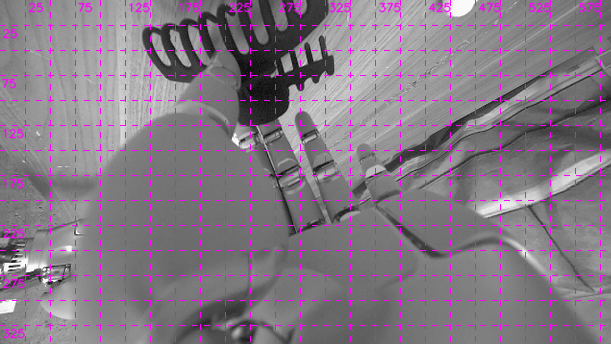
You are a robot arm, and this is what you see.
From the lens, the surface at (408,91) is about 35.0 centimetres away.
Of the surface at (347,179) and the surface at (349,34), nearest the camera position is the surface at (349,34).
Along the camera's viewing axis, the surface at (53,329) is 53.3 centimetres out.
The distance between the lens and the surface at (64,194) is 38.5 centimetres.
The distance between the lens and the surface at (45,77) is 19.4 centimetres.
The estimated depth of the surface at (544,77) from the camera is 40.8 centimetres.
